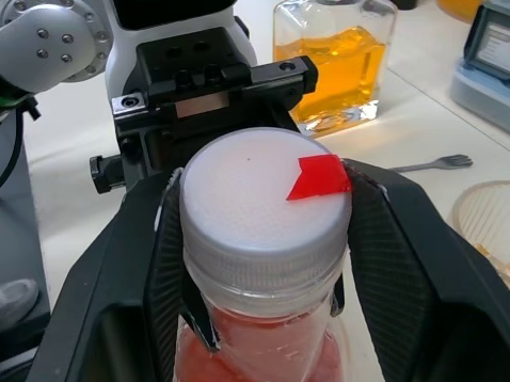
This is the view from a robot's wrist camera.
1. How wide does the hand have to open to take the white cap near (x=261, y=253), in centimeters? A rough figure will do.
approx. 3 centimeters
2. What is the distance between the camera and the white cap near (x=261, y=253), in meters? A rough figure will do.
approx. 0.08 meters
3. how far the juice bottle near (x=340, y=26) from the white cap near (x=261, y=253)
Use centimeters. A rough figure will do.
approx. 30 centimeters
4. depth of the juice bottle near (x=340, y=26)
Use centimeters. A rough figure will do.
approx. 34 centimeters
